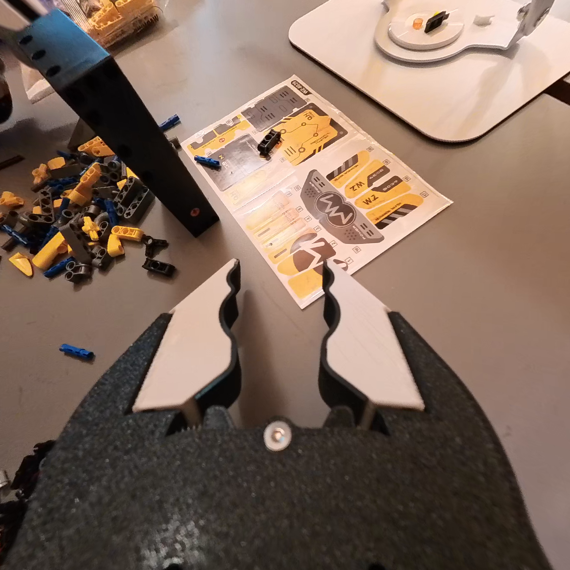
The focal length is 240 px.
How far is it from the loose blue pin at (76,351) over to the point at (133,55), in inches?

13.1 inches.

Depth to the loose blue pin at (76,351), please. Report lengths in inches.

6.3 inches.

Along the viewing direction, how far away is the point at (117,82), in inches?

3.7 inches.

